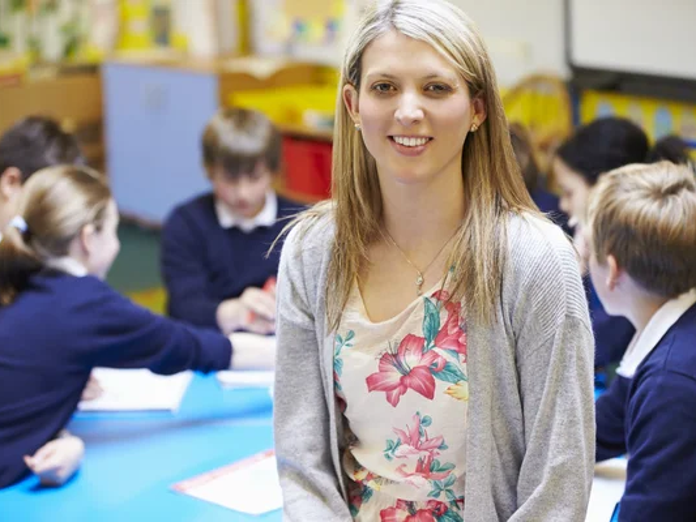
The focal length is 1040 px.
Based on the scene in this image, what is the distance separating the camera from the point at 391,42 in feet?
4.39

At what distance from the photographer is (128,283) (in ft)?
17.2

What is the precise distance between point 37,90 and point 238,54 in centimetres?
119

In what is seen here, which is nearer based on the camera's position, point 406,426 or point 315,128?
point 406,426

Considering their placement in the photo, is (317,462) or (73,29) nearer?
(317,462)

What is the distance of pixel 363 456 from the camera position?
1.49 meters

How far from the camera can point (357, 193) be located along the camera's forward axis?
1.49 metres

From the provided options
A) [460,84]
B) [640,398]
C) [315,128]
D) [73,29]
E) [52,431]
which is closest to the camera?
[460,84]

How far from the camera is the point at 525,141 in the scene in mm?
2792

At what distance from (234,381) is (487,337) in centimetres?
112

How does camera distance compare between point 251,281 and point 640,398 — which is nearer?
point 640,398

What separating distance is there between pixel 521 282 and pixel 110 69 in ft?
16.7

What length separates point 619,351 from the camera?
7.61 ft

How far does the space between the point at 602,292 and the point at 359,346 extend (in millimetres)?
647

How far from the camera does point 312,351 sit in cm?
151

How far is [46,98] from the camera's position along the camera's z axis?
6.06m

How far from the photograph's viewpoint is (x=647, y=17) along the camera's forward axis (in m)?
3.80

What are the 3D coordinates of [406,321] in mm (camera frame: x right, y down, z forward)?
(81, 84, 1430)

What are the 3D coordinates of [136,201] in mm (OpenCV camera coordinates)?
(-1256, -353, 6163)

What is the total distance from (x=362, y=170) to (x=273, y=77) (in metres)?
3.98

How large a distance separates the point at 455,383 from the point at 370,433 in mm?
156

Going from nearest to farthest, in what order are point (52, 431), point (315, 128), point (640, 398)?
point (640, 398) < point (52, 431) < point (315, 128)

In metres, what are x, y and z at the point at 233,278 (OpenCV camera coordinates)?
(-0.33, 0.05, 3.01)
